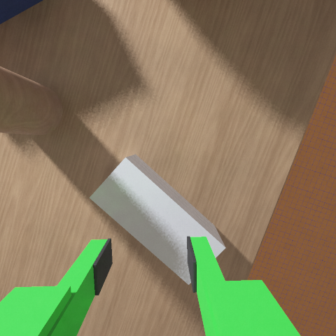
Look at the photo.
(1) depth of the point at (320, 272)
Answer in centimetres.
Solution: 113.3 cm
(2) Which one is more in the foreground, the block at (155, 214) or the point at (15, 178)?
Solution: The block at (155, 214)
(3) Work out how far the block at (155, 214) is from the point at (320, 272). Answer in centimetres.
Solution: 133.1 cm
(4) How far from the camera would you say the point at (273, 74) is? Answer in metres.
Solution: 0.177 m
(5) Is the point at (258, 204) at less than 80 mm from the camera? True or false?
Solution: False
